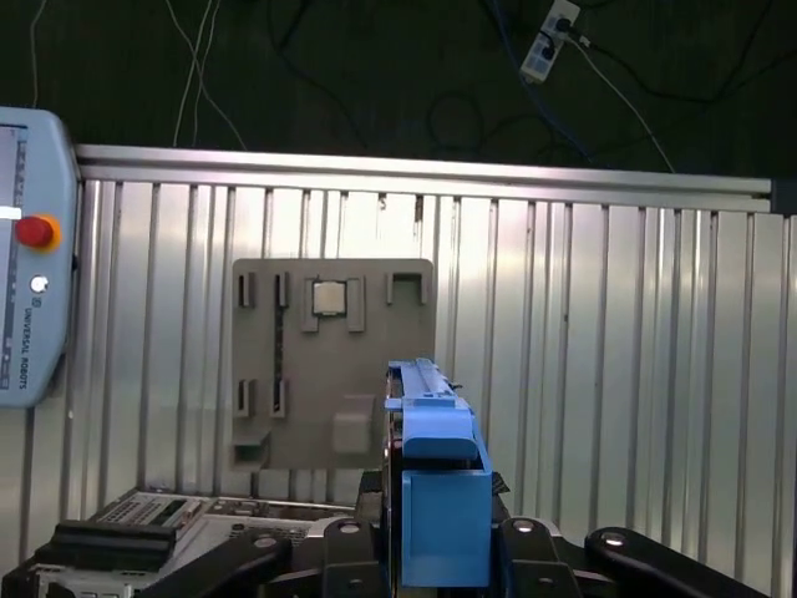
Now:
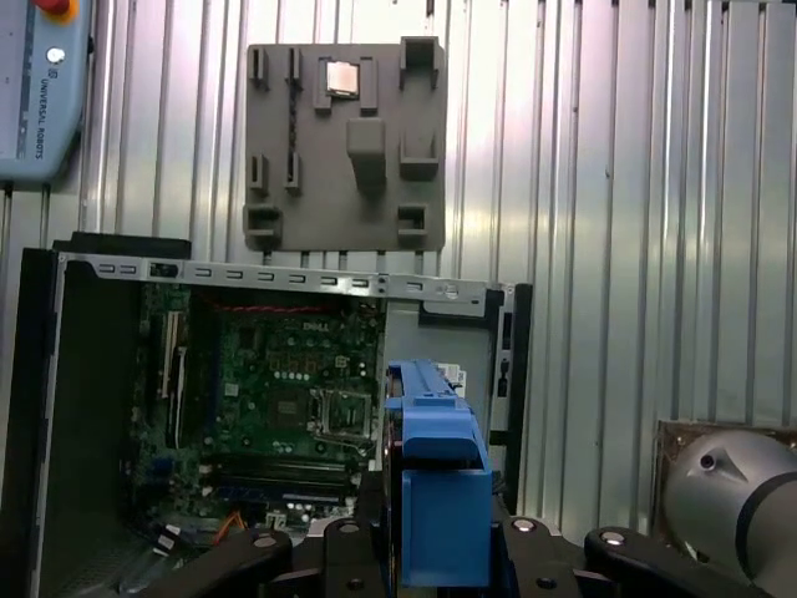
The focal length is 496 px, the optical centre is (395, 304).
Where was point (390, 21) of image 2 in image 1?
[378, 228]
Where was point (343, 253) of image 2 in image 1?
[330, 472]
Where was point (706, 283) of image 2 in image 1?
[700, 492]
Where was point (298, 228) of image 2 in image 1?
[287, 451]
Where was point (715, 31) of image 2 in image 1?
[704, 236]
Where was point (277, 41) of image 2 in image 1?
[261, 255]
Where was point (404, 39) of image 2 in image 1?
[390, 271]
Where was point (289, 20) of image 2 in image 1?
[274, 232]
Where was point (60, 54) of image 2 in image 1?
[43, 282]
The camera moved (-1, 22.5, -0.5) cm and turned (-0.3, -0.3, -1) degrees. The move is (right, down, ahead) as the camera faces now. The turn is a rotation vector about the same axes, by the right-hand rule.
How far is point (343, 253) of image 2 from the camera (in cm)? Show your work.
Same point in image 1: (330, 472)
Lens distortion: small
Without the rotation = (330, 472) rotated by (0.3, 0.3, 1) degrees = (330, 468)
Parallax in y = 468 - 253 = 215 px
Pixels from centre = 468 - 304 = 164 px
Depth = (focal length * move down - pixels from centre * move ahead) / parallax = (496 * 22.5 - 164 * (-0.5)) / 215 = (11160 - (-82)) / 215 = 11242 / 215 = 52.3 cm
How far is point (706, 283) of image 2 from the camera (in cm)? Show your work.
Same point in image 1: (700, 492)
Lens distortion: small
Without the rotation = (700, 492) rotated by (0.3, 0.3, 1) degrees = (700, 495)
Parallax in y = 495 - 283 = 212 px
Pixels from centre = 495 - 304 = 191 px
Depth = (focal length * move down - pixels from centre * move ahead) / parallax = (496 * 22.5 - 191 * (-0.5)) / 212 = (11160 - (-95.5)) / 212 = 11255.5 / 212 = 53.1 cm
